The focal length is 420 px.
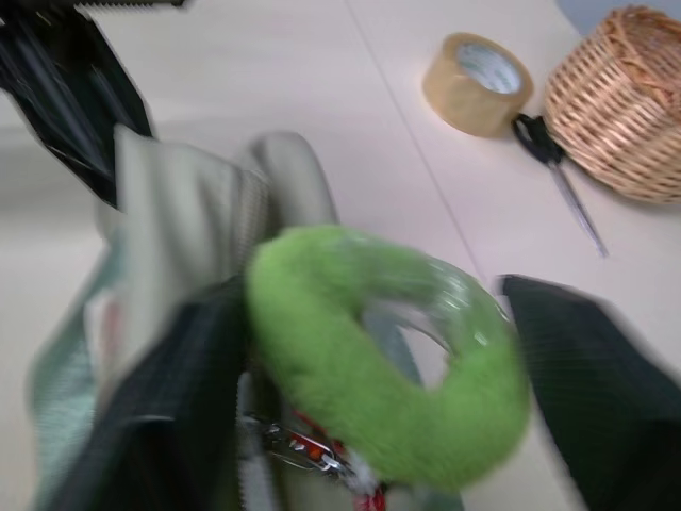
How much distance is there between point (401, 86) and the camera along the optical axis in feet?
1.409

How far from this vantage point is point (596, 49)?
0.409 meters

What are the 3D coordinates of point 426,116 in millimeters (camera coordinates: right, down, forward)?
(91, -138, 420)

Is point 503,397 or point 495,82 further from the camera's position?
point 495,82

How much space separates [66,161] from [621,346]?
0.150m

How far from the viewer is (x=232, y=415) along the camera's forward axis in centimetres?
7.6

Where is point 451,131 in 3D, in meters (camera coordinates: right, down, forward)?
(0.117, -0.123, 0.422)

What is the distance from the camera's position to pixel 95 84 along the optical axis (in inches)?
5.34

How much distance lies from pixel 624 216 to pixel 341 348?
46.8 cm

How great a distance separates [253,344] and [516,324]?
56 millimetres

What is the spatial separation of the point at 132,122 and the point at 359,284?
0.098 metres

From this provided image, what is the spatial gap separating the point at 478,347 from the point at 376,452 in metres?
0.032

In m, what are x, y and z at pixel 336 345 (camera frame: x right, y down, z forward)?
(0.000, 0.017, 0.080)

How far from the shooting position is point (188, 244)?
0.320ft

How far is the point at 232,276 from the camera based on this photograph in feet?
0.322

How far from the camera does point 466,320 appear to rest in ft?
0.312

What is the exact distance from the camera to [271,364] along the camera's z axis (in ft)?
0.276

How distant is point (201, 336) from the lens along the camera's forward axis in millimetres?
70

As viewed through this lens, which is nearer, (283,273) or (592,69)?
(283,273)

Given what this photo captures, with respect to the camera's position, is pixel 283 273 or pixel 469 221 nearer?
pixel 283 273
